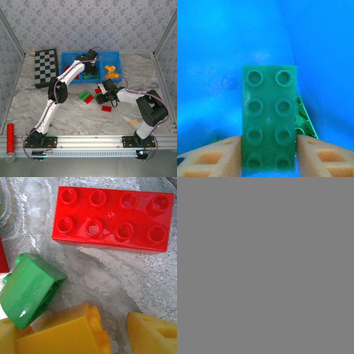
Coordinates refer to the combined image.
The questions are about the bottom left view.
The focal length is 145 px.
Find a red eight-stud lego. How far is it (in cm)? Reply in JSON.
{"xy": [113, 217], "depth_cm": 7.9}
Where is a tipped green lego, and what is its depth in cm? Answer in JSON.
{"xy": [30, 290], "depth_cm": 7.4}
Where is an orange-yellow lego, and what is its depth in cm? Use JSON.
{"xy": [63, 334], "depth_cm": 6.9}
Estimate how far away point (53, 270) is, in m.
0.087
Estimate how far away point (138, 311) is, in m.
0.094
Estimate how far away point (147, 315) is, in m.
0.083
